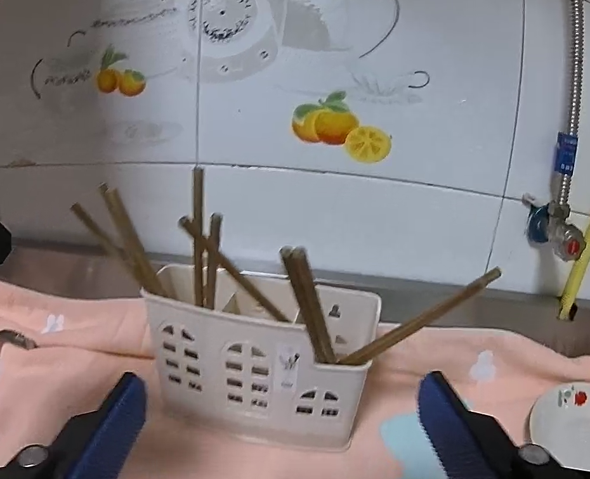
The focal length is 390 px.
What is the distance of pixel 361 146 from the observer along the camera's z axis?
0.380 m

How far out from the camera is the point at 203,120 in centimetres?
38.7

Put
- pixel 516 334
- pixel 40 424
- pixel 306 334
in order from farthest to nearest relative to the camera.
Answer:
pixel 516 334, pixel 40 424, pixel 306 334

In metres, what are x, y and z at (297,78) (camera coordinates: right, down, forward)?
(0.004, -0.159, 0.362)

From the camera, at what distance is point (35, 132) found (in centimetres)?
40.7

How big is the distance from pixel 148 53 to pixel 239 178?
0.568 ft

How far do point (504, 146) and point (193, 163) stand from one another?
12.97 inches

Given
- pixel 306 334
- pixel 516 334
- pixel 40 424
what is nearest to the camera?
pixel 306 334

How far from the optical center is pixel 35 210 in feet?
1.470

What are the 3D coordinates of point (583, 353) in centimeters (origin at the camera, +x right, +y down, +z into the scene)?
(38.1, 13.8, 39.4)

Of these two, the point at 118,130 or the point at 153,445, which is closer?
the point at 153,445

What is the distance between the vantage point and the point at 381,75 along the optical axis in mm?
352

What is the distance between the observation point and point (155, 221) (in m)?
0.434

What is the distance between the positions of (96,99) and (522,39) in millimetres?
466

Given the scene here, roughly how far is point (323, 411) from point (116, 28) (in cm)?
44.5

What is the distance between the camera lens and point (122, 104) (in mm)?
387

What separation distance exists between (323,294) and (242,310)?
0.077 meters

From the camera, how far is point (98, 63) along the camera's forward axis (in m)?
0.371

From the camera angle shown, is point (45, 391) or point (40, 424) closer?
point (40, 424)

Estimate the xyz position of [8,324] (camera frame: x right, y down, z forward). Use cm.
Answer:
(-39.4, 10.8, 42.3)

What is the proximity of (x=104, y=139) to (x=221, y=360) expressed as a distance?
0.286 meters

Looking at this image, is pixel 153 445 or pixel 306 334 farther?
pixel 153 445

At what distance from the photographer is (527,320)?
39.6 centimetres
